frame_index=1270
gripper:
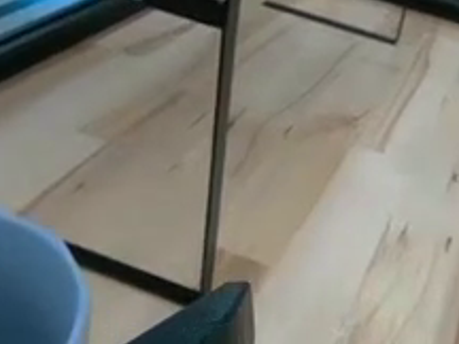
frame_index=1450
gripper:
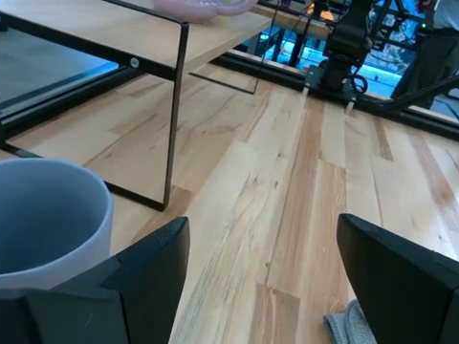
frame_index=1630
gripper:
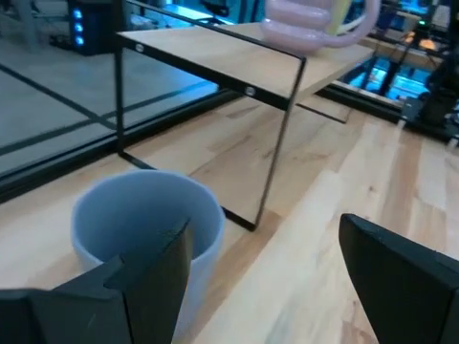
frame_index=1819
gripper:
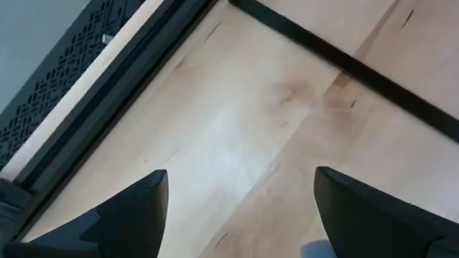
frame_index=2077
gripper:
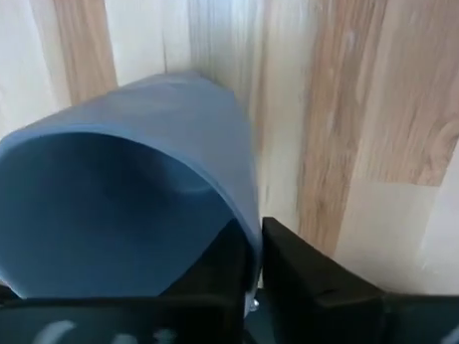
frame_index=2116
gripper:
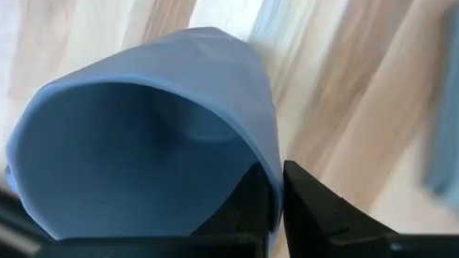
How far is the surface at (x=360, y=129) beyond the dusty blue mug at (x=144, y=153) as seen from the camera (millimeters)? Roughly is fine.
around 46 millimetres
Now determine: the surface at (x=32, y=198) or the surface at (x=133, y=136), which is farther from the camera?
the surface at (x=133, y=136)
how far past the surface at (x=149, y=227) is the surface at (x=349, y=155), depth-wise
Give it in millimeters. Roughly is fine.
around 82 millimetres
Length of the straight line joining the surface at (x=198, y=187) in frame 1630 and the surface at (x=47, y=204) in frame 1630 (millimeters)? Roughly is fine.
around 186 millimetres
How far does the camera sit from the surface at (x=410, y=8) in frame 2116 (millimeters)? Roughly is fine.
around 184 millimetres
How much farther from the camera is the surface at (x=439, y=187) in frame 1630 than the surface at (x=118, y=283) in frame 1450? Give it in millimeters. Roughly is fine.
418 millimetres
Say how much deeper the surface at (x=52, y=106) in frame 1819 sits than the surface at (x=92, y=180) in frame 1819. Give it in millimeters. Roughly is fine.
around 328 millimetres
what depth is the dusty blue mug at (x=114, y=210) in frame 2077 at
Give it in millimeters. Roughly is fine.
around 154 millimetres
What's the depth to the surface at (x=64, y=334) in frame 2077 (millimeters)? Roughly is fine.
around 36 millimetres
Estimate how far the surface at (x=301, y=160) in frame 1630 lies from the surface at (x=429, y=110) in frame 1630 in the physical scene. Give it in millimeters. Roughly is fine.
around 380 millimetres
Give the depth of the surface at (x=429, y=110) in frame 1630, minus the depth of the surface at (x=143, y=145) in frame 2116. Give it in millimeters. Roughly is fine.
484 millimetres
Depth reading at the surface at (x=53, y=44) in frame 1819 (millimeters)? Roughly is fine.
around 1264 millimetres
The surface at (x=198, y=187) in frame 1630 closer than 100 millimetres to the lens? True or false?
false
